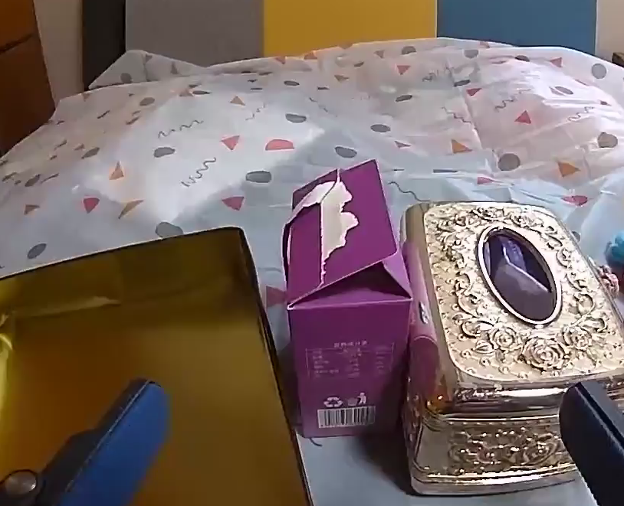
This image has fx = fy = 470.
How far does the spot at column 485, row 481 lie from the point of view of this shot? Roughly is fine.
It's about 9in away.
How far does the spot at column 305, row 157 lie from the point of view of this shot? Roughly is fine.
It's about 24in away.
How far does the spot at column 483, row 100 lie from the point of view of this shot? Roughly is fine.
It's about 26in away.
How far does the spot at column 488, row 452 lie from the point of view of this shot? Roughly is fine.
It's about 8in away.
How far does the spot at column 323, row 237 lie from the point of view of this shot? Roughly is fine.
It's about 9in away.
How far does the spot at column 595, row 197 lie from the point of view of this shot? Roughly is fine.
It's about 18in away.
